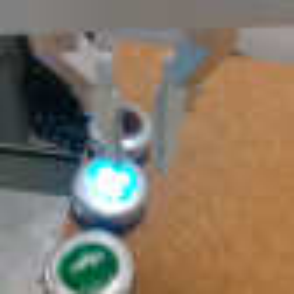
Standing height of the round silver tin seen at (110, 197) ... 4.4 centimeters
